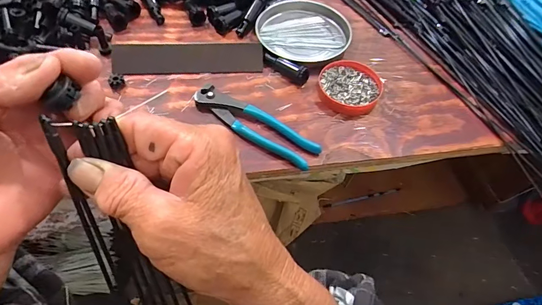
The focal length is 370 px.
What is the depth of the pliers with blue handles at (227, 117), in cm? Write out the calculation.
Endpoints: (200, 88), (317, 155)
Real span ~ 16.1 cm
Span in pixels = sqrt((317 - 200)**2 + (155 - 88)**2) = 135 px
Depth = focal length * real span / span in pixels = 370 * 16.1 / 135 = 44.1 cm
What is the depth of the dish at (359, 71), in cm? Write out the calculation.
Endpoints: (317, 88), (383, 88)
Real span ~ 8.6 cm
Span in pixels = 383 - 317 = 66 px
Depth = focal length * real span / span in pixels = 370 * 8.6 / 66 = 48.2 cm
